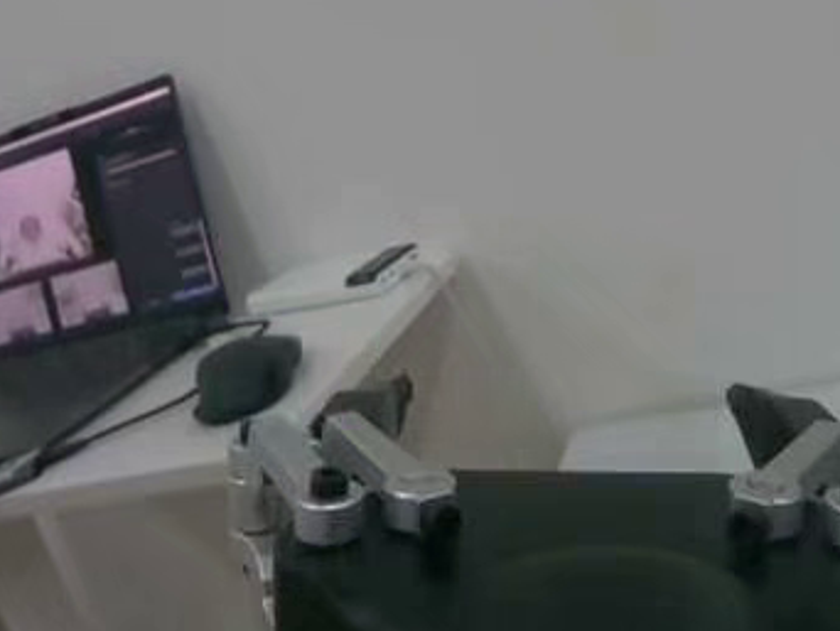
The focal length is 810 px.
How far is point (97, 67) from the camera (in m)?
0.86
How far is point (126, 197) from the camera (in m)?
0.86
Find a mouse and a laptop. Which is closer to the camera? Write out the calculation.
Mouse: pixel (246, 371), depth ≈ 55.4 cm
Laptop: pixel (72, 207), depth ≈ 87.6 cm
Depths: 55.4 < 87.6
Closer: mouse
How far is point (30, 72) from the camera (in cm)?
87.9
